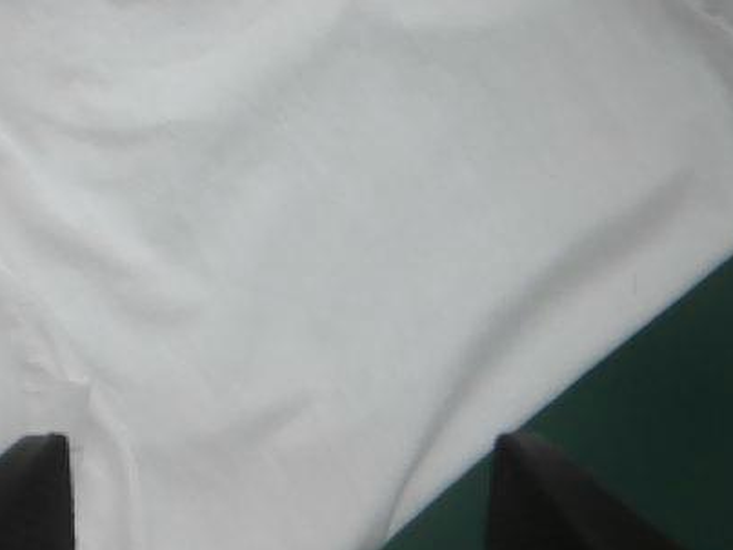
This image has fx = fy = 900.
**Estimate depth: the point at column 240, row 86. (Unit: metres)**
About 0.348 m

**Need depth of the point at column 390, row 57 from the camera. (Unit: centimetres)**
About 37.4 cm

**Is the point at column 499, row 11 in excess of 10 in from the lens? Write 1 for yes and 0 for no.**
1

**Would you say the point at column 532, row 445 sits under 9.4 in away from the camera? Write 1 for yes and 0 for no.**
1

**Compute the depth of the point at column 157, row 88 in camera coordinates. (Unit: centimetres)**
About 33.5 cm

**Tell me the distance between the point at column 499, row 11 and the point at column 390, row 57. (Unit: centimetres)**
About 5.6 cm

